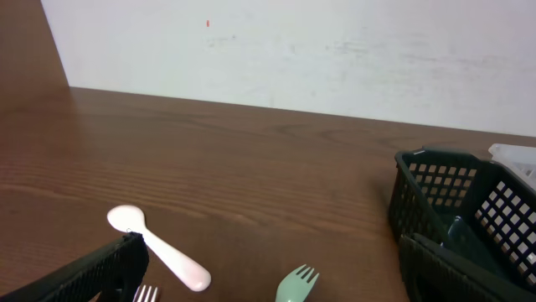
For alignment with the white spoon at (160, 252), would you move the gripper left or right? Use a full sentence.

To bring the tool in line with the white spoon at (160, 252), nudge it left.

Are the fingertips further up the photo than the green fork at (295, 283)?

Yes.

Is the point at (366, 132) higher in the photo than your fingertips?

Yes.

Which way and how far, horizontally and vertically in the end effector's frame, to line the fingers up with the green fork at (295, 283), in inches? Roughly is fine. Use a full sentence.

The sideways and vertical offset from the gripper's axis to the green fork at (295, 283) is 1 in to the right and 6 in down.

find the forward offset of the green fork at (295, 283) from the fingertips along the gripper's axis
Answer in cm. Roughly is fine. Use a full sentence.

Along the gripper's pointing direction, the green fork at (295, 283) lies ahead of the fingertips by 10 cm.

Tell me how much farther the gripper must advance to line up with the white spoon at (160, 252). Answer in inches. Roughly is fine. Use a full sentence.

The forward distance from the fingertips along the gripper's axis to the white spoon at (160, 252) is 5 in.

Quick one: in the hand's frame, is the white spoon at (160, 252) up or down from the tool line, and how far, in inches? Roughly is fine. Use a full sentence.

For the arm to point straight at the white spoon at (160, 252), its up/down shift in the gripper's frame is 6 in down.

